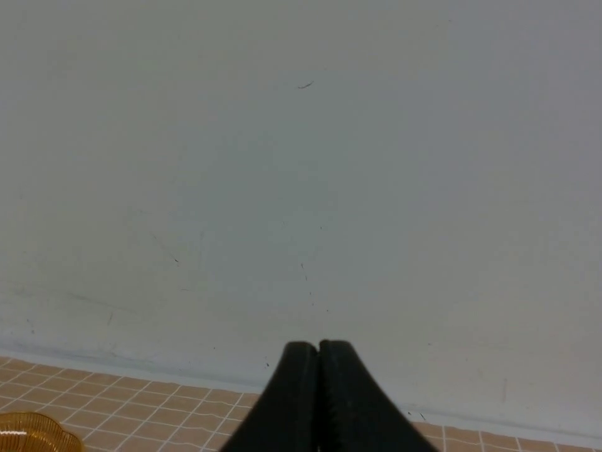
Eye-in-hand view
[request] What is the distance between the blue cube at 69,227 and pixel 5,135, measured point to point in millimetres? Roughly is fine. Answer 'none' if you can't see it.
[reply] none
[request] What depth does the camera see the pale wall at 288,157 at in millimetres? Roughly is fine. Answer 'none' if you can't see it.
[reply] 785 millimeters
